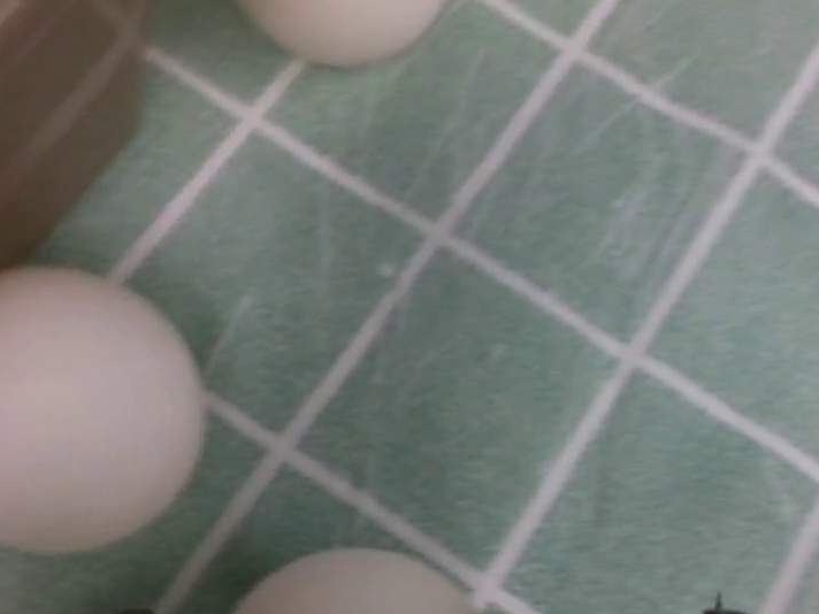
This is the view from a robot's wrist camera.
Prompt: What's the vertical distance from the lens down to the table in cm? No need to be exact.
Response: about 16 centimetres

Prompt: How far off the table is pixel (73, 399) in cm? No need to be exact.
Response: about 3 centimetres

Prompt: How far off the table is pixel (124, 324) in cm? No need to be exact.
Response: about 3 centimetres

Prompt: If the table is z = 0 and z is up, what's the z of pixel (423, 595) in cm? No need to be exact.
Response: about 3 centimetres

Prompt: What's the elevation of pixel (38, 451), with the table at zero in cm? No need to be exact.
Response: about 4 centimetres

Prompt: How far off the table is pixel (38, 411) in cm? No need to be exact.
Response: about 4 centimetres

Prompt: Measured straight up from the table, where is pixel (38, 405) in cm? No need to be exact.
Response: about 4 centimetres

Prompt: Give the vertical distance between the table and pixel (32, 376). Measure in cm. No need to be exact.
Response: about 4 centimetres

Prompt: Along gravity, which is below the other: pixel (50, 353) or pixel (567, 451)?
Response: pixel (567, 451)

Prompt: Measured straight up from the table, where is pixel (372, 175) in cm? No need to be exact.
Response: about 0 centimetres

